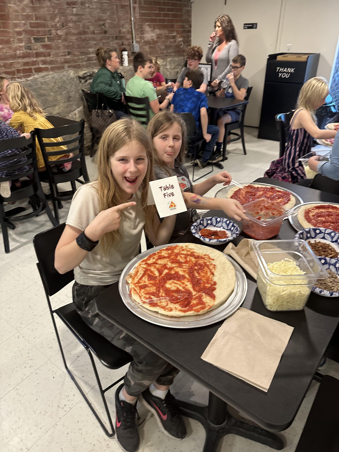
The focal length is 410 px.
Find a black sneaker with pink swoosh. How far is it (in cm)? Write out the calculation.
Pixel: (165, 414)
Edges: (145, 389), (184, 437)
Size in pixels = √((184 − 145)² + (437 − 389)²) = 62 px
Real size ≈ 21.7 cm
Distance = focal length × real size / size in pixels = 410 × 21.7 / 62 = 143.5 cm
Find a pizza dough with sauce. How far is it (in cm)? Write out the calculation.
Pixel: (183, 280)
Edges: (129, 284), (234, 275)
Size in pixels = √((234 − 129)² + (284 − 275)²) = 105 px
Real size ≈ 30.5 cm
Distance = focal length × real size / size in pixels = 410 × 30.5 / 105 = 119.1 cm
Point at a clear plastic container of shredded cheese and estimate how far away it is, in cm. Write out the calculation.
Pixel: (286, 273)
Edges: (281, 240), (292, 309)
Size in pixels = √((292 − 281)² + (309 − 240)²) = 70 px
Real size ≈ 18.7 cm
Distance = focal length × real size / size in pixels = 410 × 18.7 / 70 = 109.5 cm
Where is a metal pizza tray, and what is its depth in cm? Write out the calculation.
Pixel: (185, 319)
Edges: (120, 294), (242, 302)
Size in pixels = √((242 − 120)² + (302 − 294)²) = 122 px
Real size ≈ 32.2 cm
Distance = focal length × real size / size in pixels = 410 × 32.2 / 122 = 108.2 cm
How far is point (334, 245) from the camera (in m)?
1.30
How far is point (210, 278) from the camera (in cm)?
119.2
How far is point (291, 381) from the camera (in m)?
0.92
